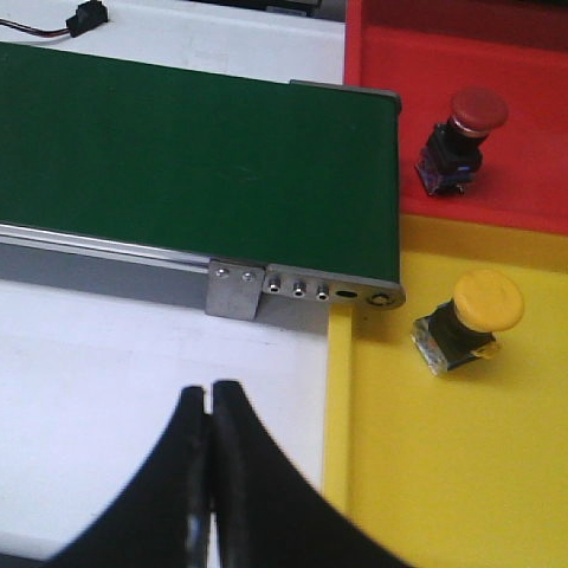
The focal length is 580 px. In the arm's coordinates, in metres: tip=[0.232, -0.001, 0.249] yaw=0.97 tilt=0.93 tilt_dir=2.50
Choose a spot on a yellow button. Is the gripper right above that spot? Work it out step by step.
Yellow button: at (488, 298)
Spot straight below the gripper: (202, 567)
Error right in the image: about 0.158 m
Error up in the image: about 0.124 m
Image right, in the arm's axes = (cos(yaw), sin(yaw)) = (cos(0.97), sin(0.97)) = (0.565, 0.825)
Image up, in the arm's axes = (-sin(yaw), cos(yaw)) = (-0.825, 0.565)
Move = error right * image right + error up * image up = 0.158 * (0.565, 0.825) + 0.124 * (-0.825, 0.565) = (-0.013, 0.200) m
New position = tip + move = (0.232, -0.001) + (-0.013, 0.200) = (0.219, 0.199) m
Length of the move = sqrt((-0.013)^2 + 0.200^2) = 0.200 m
Lined up (within 0.02 m)? 0.200 >= 0.02, so no
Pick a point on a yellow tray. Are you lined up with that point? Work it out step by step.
Yellow tray: at (462, 466)
Spot straight below the gripper: (202, 567)
Error right in the image: about 0.155 m
Error up in the image: about 0.052 m
Image right, in the arm's axes = (cos(yaw), sin(yaw)) = (cos(0.97), sin(0.97)) = (0.565, 0.825)
Image up, in the arm's axes = (-sin(yaw), cos(yaw)) = (-0.825, 0.565)
Move = error right * image right + error up * image up = 0.155 * (0.565, 0.825) + 0.052 * (-0.825, 0.565) = (0.045, 0.157) m
New position = tip + move = (0.232, -0.001) + (0.045, 0.157) = (0.277, 0.156) m
Length of the move = sqrt(0.045^2 + 0.157^2) = 0.163 m
Lined up (within 0.02 m)? 0.163 >= 0.02, so no
